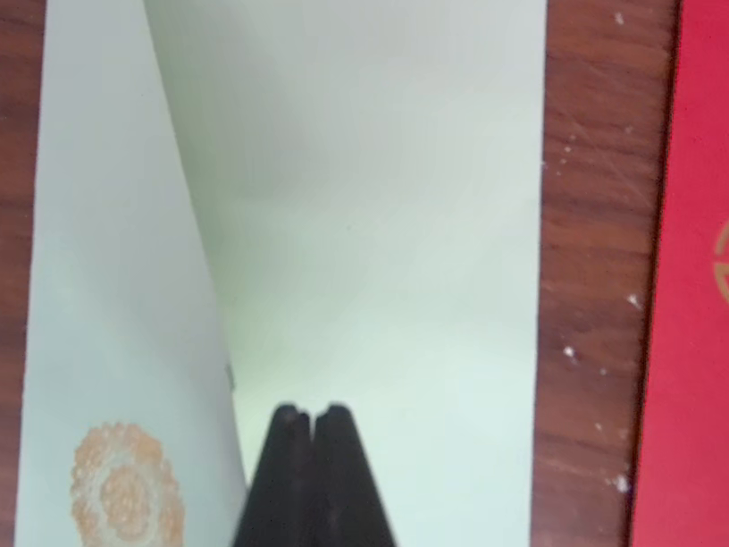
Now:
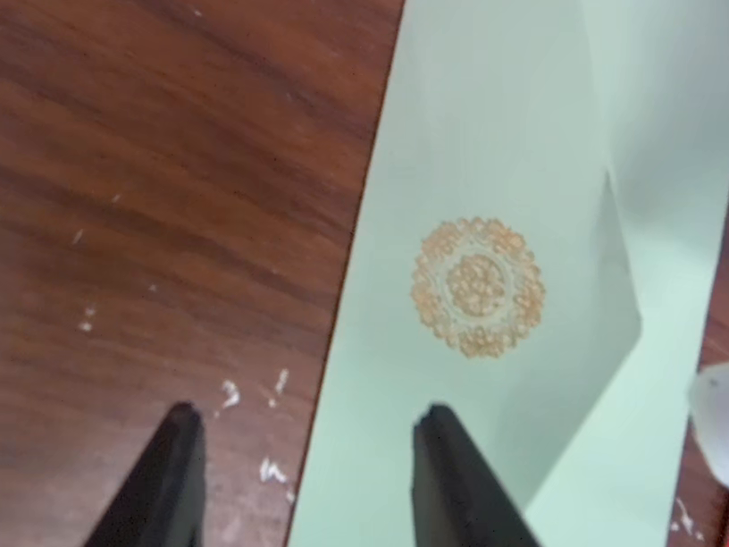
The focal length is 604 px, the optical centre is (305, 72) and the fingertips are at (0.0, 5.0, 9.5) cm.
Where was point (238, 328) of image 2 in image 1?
out of view
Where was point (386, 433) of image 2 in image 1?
out of view
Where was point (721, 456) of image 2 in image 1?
out of view
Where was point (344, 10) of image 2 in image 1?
out of view
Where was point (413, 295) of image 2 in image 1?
[74, 514]
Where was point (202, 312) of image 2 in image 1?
out of view
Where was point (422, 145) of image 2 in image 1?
[67, 340]
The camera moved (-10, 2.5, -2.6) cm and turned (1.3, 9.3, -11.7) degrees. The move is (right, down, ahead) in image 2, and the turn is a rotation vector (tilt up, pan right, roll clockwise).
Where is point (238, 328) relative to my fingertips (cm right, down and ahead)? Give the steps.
Same point in image 1: out of view, so can't triangulate
Depth ≈ 12.5 cm
Right of the camera ≈ -1.4 cm
Down from the camera ≈ 4.9 cm
From the fingertips = (right, down, depth) - fingertips = (-1.4, 4.9, 12.5) - (0.0, 5.0, 9.5) = (-1.4, -0.1, 3.0) cm
Between the fingers? no
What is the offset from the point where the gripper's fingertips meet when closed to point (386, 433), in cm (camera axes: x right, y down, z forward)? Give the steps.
Same point in image 1: out of view, so can't triangulate
Depth ≈ 13.6 cm
Right of the camera ≈ 1.8 cm
Down from the camera ≈ 7.6 cm
From the fingertips = (right, down, depth) - fingertips = (1.8, 7.6, 13.6) - (0.0, 5.0, 9.5) = (1.8, 2.6, 4.1) cm
Between the fingers? no
